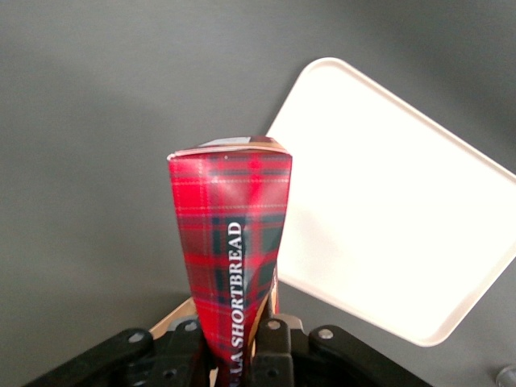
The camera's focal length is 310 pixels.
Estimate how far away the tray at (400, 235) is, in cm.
40.3
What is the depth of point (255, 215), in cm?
9.3
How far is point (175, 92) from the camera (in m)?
0.355
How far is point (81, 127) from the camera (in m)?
0.360
